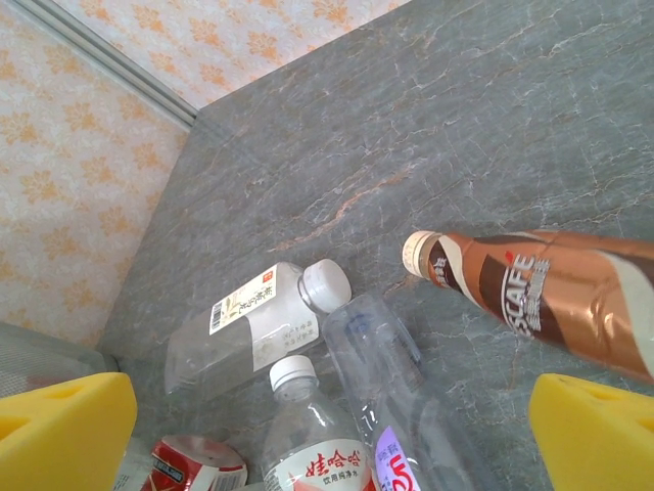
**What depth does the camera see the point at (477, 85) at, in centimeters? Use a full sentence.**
The point at (477, 85) lies at roughly 34.0 cm from the camera.

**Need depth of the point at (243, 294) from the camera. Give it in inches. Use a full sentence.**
The point at (243, 294) appears at a camera distance of 13.5 in.

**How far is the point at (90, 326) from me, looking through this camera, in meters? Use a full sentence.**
Relative to the camera, the point at (90, 326) sits at a depth of 0.692 m.

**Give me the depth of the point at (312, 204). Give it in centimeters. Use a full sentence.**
From the viewpoint of this photo, the point at (312, 204) is 41.7 cm away.

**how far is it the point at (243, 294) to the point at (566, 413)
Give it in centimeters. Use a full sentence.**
distance from the point at (243, 294) to the point at (566, 413) is roughly 29.0 cm

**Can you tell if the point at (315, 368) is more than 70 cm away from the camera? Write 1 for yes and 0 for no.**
0

